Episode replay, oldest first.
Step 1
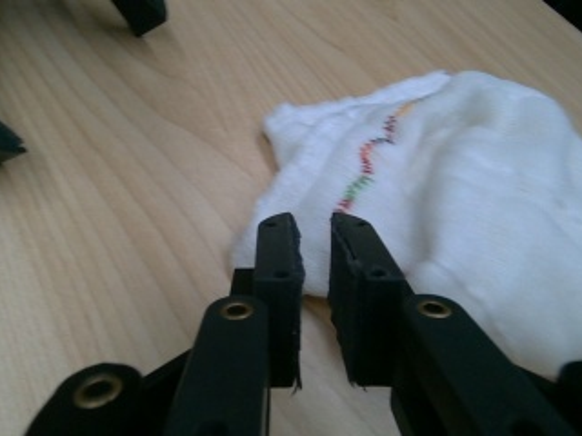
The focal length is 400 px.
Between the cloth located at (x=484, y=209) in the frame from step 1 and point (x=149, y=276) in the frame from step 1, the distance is 4 inches.
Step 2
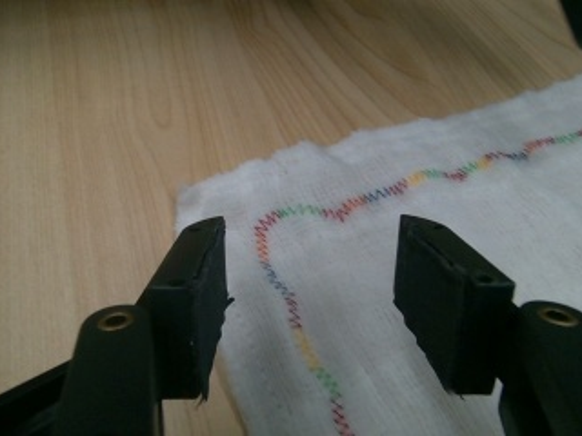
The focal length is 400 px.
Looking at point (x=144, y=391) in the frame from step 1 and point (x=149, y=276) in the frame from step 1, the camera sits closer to point (x=144, y=391) in the frame from step 1.
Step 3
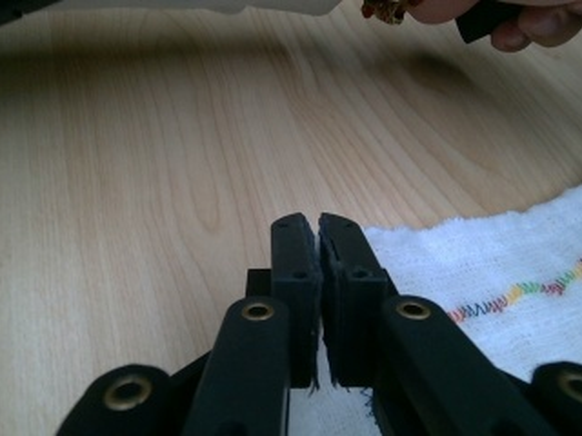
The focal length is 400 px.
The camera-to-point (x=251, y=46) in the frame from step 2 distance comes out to 8 inches.
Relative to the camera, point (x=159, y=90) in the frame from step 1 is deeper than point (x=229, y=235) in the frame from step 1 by 1 inch.
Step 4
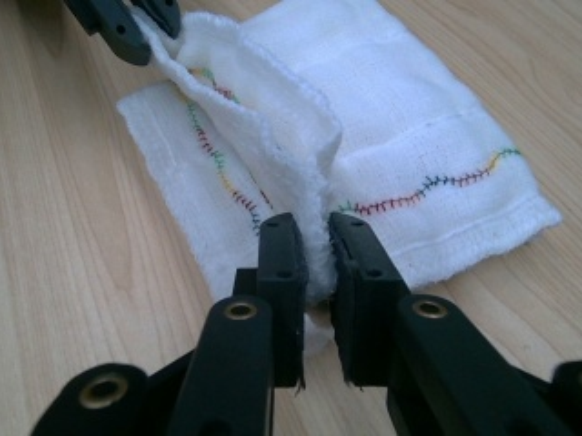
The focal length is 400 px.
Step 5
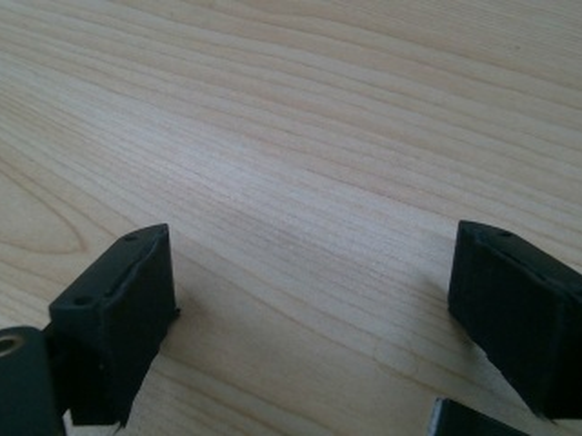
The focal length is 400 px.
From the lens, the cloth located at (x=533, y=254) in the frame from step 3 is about 6 inches away.
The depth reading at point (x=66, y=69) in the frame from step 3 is 6 inches.
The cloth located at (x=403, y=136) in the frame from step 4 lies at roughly 6 inches from the camera.
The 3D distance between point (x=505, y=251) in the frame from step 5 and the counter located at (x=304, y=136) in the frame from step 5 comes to 3 inches.
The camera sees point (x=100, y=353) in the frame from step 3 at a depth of 4 inches.
